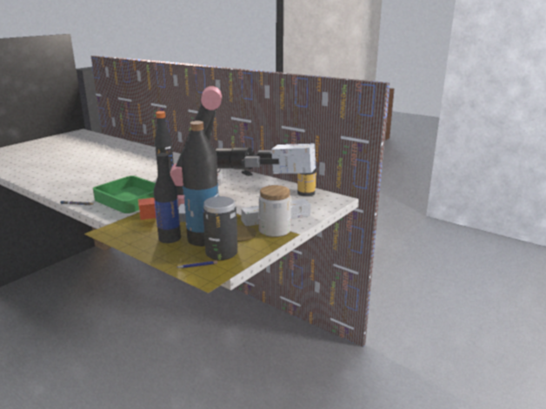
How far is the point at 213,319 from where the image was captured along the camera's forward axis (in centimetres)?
199.4

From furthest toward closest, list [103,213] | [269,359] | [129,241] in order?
[269,359] → [103,213] → [129,241]

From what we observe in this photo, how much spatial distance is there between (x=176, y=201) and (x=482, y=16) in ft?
6.565

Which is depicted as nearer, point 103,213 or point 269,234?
point 269,234

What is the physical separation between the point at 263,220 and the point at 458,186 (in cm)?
187.0

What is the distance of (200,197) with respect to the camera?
1.167 meters

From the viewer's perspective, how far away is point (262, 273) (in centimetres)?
206.3

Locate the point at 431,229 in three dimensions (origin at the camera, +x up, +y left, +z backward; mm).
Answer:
(-144, -906, -2788)

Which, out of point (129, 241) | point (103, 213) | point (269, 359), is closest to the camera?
point (129, 241)

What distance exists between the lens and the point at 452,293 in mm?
2185

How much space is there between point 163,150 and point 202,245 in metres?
0.558

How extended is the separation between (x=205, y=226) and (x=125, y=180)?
1.907ft

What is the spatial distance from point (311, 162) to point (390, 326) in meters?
0.906

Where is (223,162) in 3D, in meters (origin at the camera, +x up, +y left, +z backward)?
(0.131, 0.158, -1.502)

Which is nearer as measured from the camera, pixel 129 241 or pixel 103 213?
pixel 129 241

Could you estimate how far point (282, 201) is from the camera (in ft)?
4.040

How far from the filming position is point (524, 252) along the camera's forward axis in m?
2.545

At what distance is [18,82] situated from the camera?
206.0 centimetres

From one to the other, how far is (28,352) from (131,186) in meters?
0.801

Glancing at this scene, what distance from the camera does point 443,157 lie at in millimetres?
2775

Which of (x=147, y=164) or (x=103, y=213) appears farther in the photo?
(x=147, y=164)

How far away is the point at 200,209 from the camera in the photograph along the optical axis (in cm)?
117.9

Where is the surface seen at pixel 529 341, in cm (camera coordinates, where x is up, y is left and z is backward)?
(-52.8, -98.2, -188.7)
